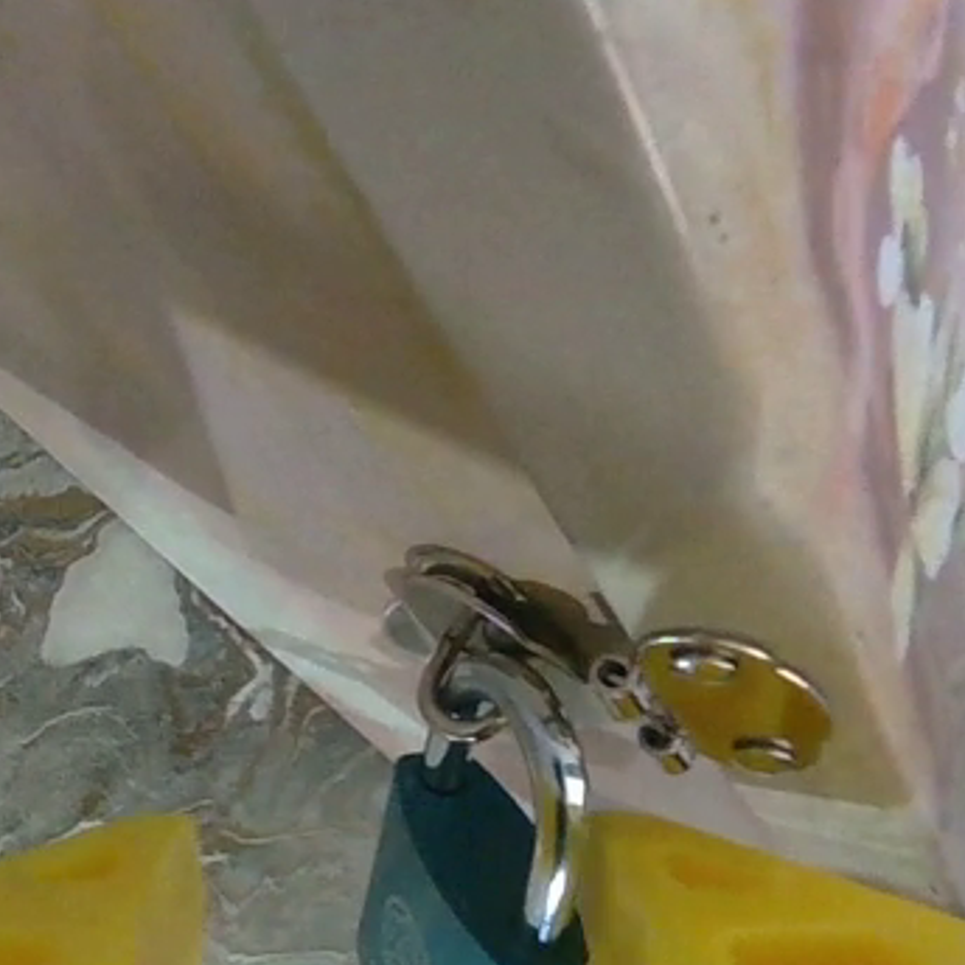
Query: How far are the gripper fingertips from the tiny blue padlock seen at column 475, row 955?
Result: 1.0cm from the fingertips.
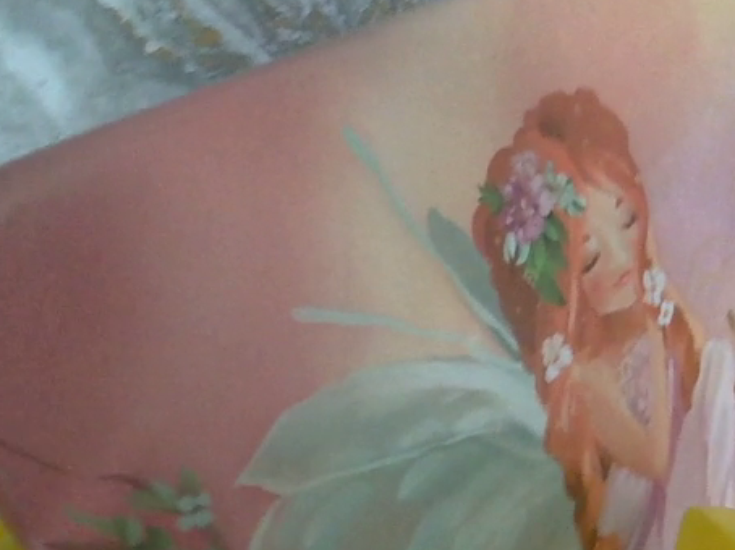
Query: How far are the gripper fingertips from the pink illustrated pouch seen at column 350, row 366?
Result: 3.9cm from the fingertips.
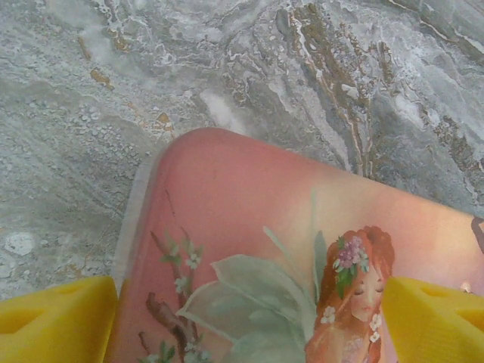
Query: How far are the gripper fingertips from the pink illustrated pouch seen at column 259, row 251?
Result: 2.1cm from the fingertips.
